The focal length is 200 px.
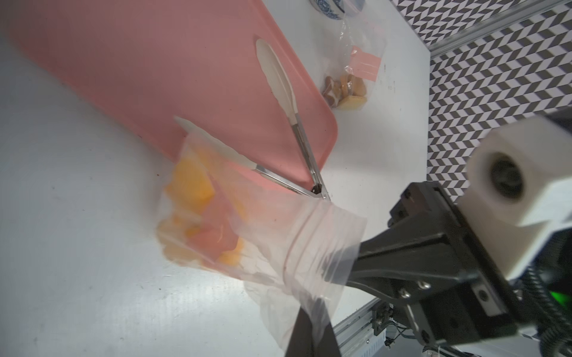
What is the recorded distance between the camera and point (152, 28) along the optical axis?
202 mm

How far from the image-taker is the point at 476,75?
0.668 meters

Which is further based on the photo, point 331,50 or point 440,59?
point 440,59

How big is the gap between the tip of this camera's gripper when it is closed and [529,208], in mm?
107

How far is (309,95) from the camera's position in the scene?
34.0 centimetres

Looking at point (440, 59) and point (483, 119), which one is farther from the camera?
point (440, 59)

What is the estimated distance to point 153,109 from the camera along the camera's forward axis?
20.4cm

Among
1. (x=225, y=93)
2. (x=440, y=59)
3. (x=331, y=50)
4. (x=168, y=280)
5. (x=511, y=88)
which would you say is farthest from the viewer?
(x=440, y=59)

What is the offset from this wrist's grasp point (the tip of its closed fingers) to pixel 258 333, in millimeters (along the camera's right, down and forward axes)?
(-62, 151, 201)

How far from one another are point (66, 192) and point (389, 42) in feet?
2.240

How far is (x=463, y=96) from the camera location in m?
0.695

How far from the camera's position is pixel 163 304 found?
0.217 meters

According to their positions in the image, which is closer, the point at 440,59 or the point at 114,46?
the point at 114,46

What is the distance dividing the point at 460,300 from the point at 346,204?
289 millimetres

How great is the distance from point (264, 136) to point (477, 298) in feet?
0.874

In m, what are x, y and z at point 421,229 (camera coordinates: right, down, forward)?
(0.082, 0.026, 0.136)

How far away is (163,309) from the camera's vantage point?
21.7cm

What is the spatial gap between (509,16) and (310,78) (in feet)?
2.376

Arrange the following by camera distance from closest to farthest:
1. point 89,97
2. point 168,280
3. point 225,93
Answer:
point 89,97, point 168,280, point 225,93

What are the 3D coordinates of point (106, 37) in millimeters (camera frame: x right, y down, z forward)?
(-174, -128, 181)

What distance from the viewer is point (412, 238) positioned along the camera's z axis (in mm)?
133

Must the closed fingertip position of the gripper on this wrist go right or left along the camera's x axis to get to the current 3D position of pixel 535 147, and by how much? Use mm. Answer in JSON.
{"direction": "right", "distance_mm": 92}

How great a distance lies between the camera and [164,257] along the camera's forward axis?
216 mm

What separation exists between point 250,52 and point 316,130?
149 mm

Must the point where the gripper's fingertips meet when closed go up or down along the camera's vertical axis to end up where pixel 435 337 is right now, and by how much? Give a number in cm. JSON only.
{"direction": "down", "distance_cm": 4.7}

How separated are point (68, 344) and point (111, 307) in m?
0.034

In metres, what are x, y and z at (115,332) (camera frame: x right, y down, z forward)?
(-0.178, 0.129, 0.192)
